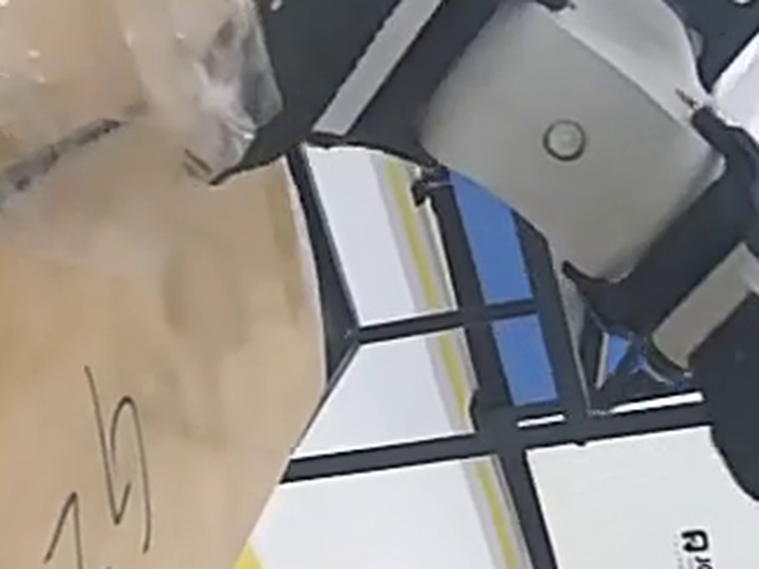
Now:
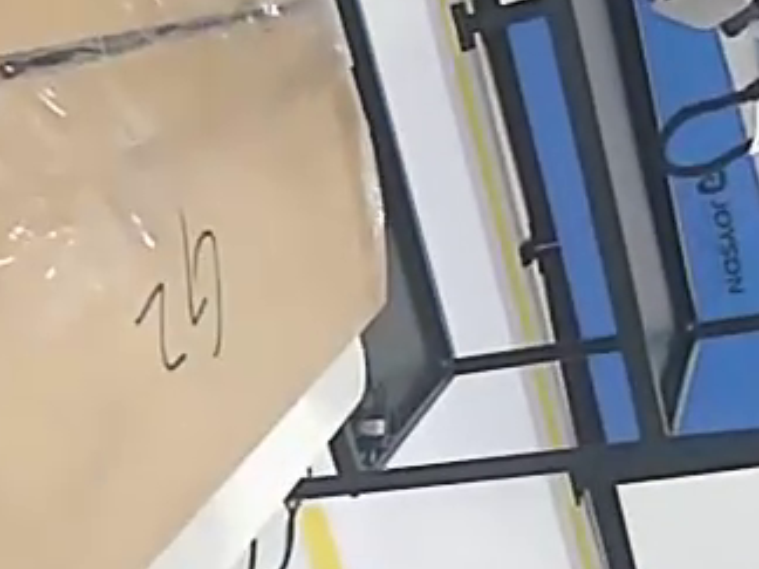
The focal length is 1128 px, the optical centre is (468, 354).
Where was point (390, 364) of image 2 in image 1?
hidden
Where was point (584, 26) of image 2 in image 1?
out of view
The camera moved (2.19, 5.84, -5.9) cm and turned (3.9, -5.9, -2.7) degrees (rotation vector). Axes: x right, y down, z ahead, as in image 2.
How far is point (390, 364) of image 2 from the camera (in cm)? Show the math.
Match in image 1: hidden, so can't triangulate
Depth ≈ 140.1 cm
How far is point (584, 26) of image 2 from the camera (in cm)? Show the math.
Match in image 1: out of view, so can't triangulate
Depth ≈ 104.8 cm
